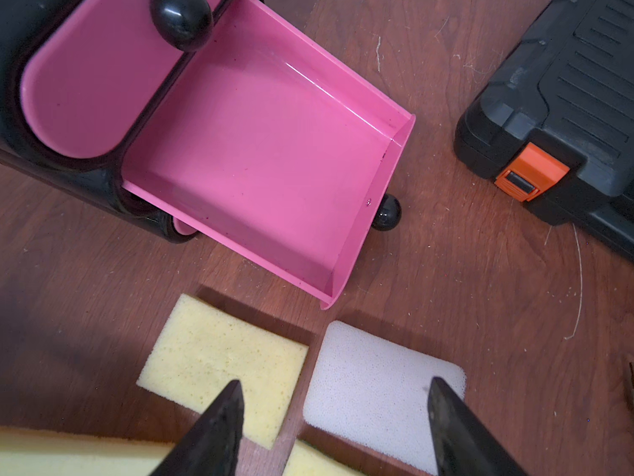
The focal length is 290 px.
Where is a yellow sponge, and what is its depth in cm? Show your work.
Location: (211, 348)
Edges: (159, 337), (290, 399)
Size in the image = √((290 - 159)² + (399 - 337)²) = 145 px
True size ≈ 11.5 cm
Depth = focal length · true size / size in the image = 290 · 11.5 / 145 = 23.0 cm
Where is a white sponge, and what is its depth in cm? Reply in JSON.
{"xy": [367, 396], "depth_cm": 21.5}
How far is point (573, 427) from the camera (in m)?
0.236
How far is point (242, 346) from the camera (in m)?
0.227
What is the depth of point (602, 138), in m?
0.226
